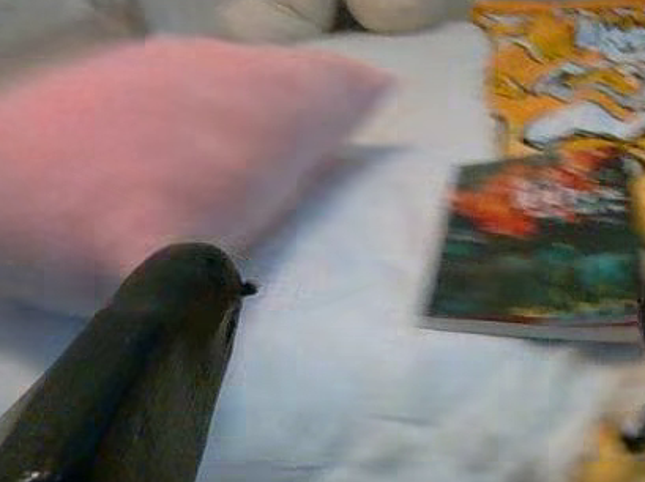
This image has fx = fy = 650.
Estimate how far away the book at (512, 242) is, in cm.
44.2
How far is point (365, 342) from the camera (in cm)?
39.7
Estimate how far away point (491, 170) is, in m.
0.541
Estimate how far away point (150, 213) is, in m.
0.344
